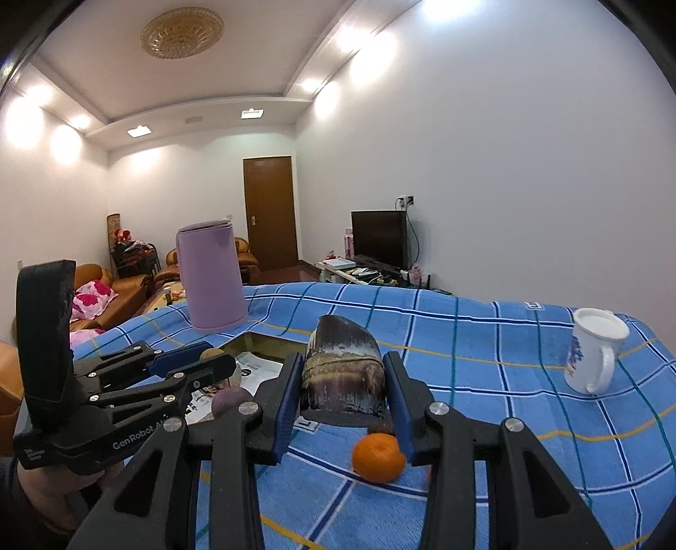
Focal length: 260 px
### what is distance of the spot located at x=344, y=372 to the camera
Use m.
approx. 0.096 metres

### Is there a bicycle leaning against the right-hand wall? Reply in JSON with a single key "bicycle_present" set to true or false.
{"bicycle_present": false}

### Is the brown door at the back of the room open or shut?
The brown door at the back of the room is shut.

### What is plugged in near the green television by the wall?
The television by the wall is black, not green, and a cable runs from it up to a wall outlet.

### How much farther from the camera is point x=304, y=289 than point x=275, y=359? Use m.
approx. 0.179 metres

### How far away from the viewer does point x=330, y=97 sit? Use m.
approx. 2.639 metres

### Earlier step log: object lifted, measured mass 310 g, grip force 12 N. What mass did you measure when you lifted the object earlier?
The mass measured earlier was 310 g.

